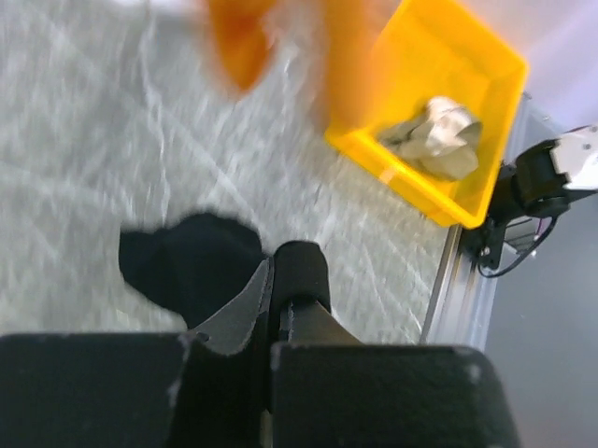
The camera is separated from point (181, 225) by 39.6 cm.
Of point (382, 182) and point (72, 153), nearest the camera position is point (72, 153).
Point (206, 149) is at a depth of 43.4 cm.
